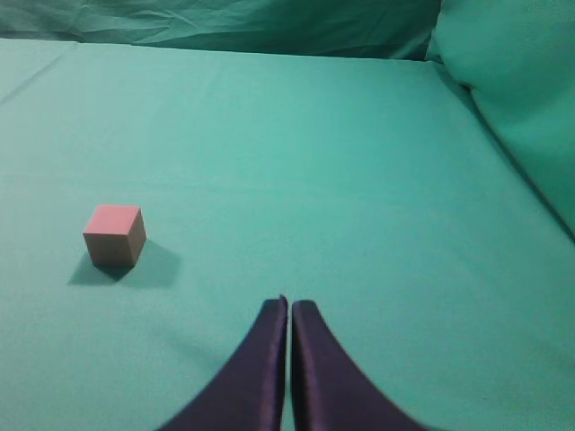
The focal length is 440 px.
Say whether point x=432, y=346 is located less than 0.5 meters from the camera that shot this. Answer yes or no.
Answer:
Yes
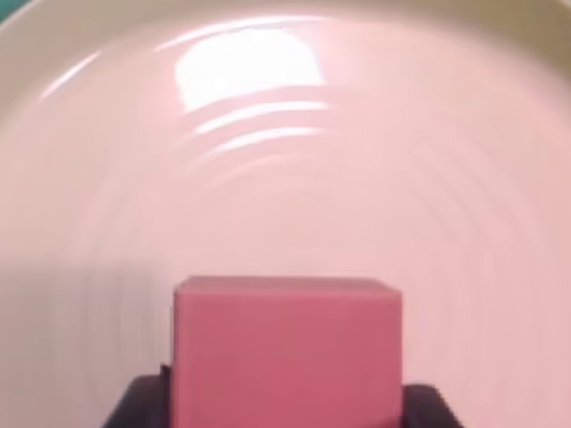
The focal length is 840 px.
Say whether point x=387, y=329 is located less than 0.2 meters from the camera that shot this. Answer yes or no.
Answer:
Yes
